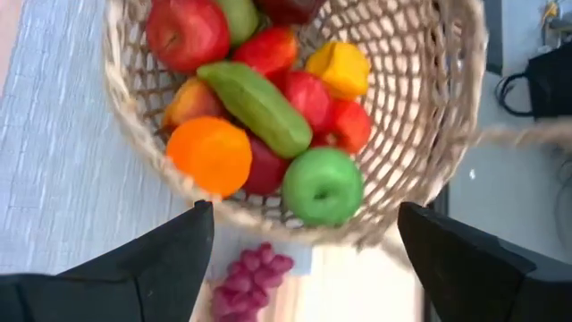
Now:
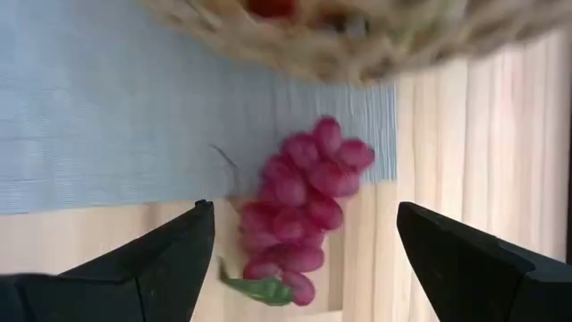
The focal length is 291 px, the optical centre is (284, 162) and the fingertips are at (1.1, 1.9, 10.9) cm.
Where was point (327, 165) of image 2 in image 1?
[264, 270]
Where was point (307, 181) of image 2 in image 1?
[253, 278]
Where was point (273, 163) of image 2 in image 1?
[235, 265]
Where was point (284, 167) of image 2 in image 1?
[241, 271]
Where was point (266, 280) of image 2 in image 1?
out of view
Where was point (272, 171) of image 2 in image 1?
[233, 273]
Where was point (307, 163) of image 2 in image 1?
[253, 268]
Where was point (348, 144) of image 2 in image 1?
[278, 256]
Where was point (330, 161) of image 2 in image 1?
[266, 268]
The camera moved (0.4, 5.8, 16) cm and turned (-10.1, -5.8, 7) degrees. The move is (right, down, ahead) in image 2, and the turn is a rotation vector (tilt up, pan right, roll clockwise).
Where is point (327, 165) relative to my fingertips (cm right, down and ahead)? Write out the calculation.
Match in image 1: (264, 270)
Lens distortion: small
Corrected for the turn = (264, 270) rotated by (10.1, 5.8, -7) degrees = (303, 215)
Shift in y = 215 − 165 = 50 px
Pixels from centre = 215 − 162 = 53 px
Depth = (focal length × move down − pixels from centre × move ahead) ÷ shift = (291 × 5.8 − 53 × 16) ÷ 50 = (1687.8 − 848) ÷ 50 = 839.8 ÷ 50 = 16.8 cm
Right of the camera = (x − centre x) × depth ÷ focal length = (327 − 284) × 16.8 ÷ 291 = 2.5 cm
Down from the camera = (y − centre y) × depth ÷ focal length = (165 − 162) × 16.8 ÷ 291 = 0.2 cm
From the fingertips = (right, down, depth) − fingertips = (2.5, 0.2, 16.8) − (1.1, 1.9, 10.9) = (1.4, -1.7, 5.9) cm
Would the fingertips close on that exact spot? no
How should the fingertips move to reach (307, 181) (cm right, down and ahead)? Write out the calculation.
Match in image 1: (253, 278)
Lens distortion: small
Corrected for the turn = (253, 278) rotated by (10.1, 5.8, -7) degrees = (294, 223)
Shift in y = 223 − 181 = 42 px
Pixels from centre = 223 − 162 = 61 px
Depth = (focal length × move down − pixels from centre × move ahead) ÷ shift = (291 × 5.8 − 61 × 16) ÷ 42 = (1687.8 − 976) ÷ 42 = 711.8 ÷ 42 = 16.9 cm
Right of the camera = (x − centre x) × depth ÷ focal length = (307 − 284) × 16.9 ÷ 291 = 1.3 cm
Down from the camera = (y − centre y) × depth ÷ focal length = (181 − 162) × 16.9 ÷ 291 = 1.1 cm
From the fingertips = (right, down, depth) − fingertips = (1.3, 1.1, 16.9) − (1.1, 1.9, 10.9) = (0.2, -0.8, 6.0) cm
Would the fingertips close on that exact spot? no
